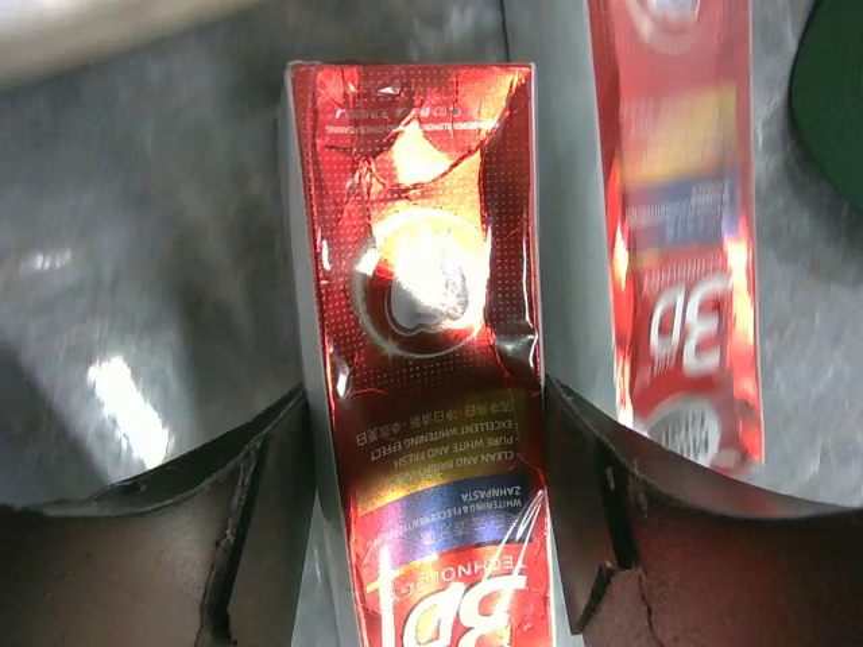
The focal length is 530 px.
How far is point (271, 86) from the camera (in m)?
0.14
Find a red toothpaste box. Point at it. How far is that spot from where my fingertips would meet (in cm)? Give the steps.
Where the fingertips would meet: at (433, 391), depth ≈ 14.9 cm
Red toothpaste box: at (409, 158), depth ≈ 11.3 cm
Ahead = object depth − fingertip depth = 11.3 − 14.9 = -3.6 cm
Right of the fingertips ≈ -0.5 cm
Down from the fingertips ≈ -5.4 cm
Total distance = √(ahead² + right² + down²) = √((-3.6)² + (-0.5)² + (-5.4)²) = 6.5 cm
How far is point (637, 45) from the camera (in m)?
0.13
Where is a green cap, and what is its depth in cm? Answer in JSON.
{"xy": [828, 66], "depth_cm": 20.0}
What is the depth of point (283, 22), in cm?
14.1
